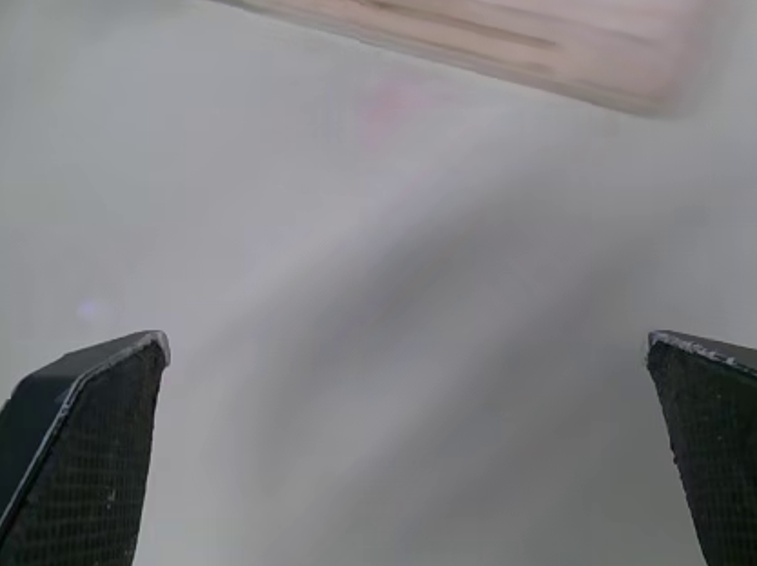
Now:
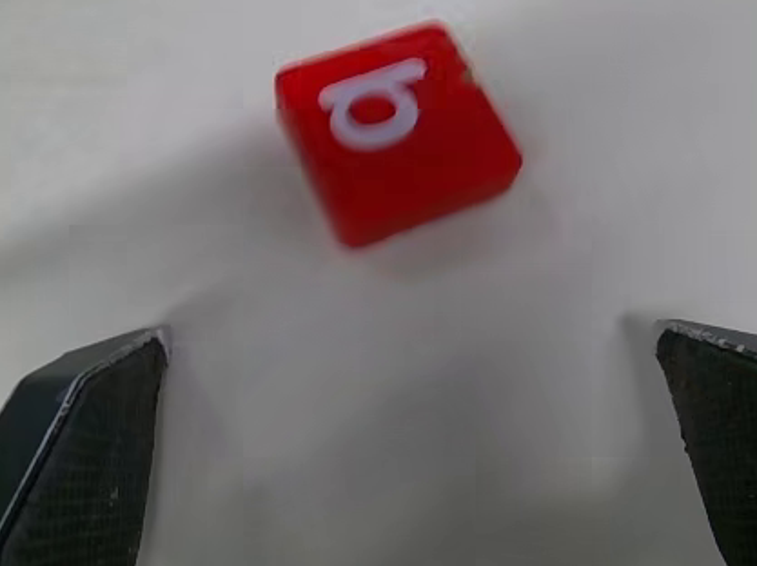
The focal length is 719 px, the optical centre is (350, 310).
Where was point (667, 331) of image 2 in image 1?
on the gripper
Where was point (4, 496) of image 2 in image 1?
on the gripper
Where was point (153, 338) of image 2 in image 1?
on the gripper
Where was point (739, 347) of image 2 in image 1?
on the gripper
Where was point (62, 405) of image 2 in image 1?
on the gripper
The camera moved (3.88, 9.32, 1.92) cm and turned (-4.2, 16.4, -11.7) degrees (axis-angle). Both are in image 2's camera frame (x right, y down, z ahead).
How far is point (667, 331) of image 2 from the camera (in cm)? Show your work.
Same point in image 1: it moves with the camera, so can't triangulate
Estimated depth ≈ 10.5 cm
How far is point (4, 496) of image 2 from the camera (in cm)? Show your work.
Same point in image 1: it moves with the camera, so can't triangulate
Estimated depth ≈ 6.2 cm
